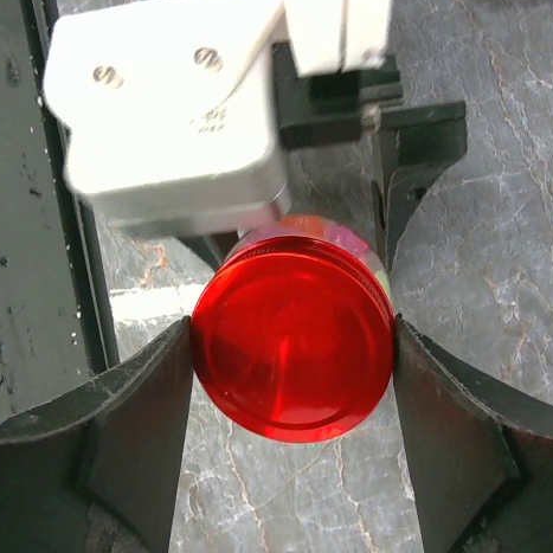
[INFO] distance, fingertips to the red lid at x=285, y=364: 1.1 centimetres
